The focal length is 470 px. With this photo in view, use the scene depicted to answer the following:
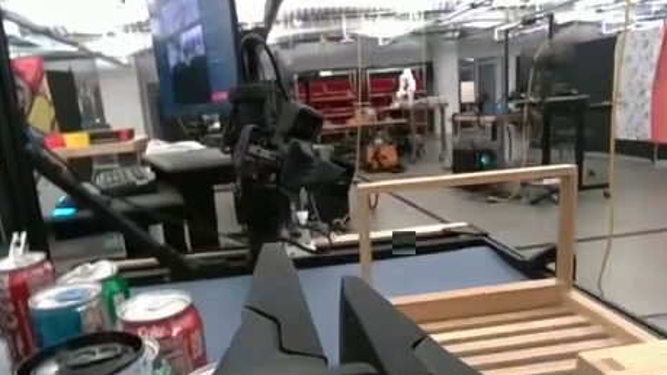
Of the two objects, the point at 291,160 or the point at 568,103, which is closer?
the point at 291,160

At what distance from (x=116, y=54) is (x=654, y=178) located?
515.1 centimetres

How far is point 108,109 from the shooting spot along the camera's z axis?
152.76 inches

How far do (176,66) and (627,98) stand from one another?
15.886 feet

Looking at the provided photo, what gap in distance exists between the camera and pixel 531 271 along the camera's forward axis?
2.316ft

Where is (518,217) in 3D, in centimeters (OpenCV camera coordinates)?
(138.2, 23.0, 364.4)

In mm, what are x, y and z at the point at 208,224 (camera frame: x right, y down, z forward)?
(-327, 97, 1218)

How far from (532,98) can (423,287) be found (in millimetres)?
4224

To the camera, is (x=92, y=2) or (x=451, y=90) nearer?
(x=92, y=2)

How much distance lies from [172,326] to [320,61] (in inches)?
170.62

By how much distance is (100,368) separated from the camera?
20.5 centimetres

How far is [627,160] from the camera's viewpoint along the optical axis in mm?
5487

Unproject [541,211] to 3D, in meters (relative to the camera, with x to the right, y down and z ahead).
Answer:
(1.616, 0.193, 3.793)

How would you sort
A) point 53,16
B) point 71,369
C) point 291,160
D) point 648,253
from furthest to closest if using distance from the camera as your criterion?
point 53,16, point 648,253, point 291,160, point 71,369

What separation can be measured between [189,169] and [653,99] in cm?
497.2

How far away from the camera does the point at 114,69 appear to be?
3879mm

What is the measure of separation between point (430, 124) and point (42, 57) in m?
3.499

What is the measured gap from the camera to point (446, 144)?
15.143 ft

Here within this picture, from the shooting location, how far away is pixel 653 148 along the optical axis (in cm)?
503.3

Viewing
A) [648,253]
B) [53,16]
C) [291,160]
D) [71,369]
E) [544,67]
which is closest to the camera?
[71,369]

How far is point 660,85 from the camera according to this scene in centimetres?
470.3

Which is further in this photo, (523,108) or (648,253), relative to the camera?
(523,108)

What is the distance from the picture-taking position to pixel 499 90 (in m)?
4.702
